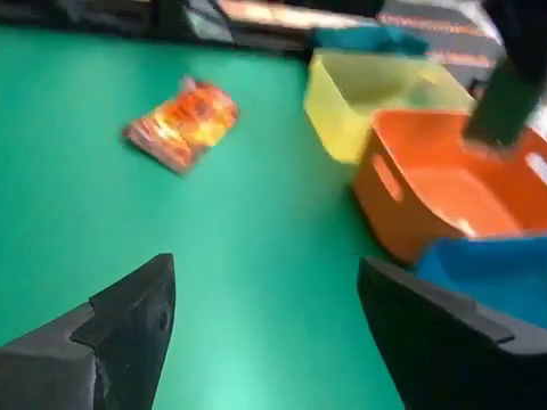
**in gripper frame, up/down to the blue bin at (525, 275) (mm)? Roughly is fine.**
Down by 129 millimeters.

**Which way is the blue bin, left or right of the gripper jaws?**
Right.

